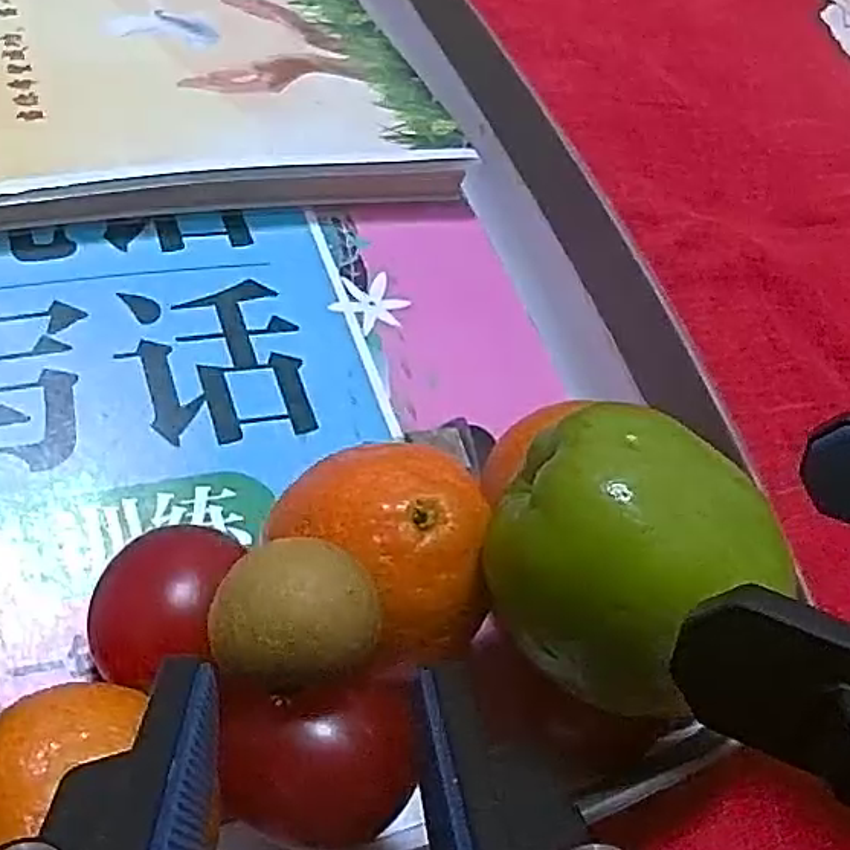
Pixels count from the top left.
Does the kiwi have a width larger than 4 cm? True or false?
false
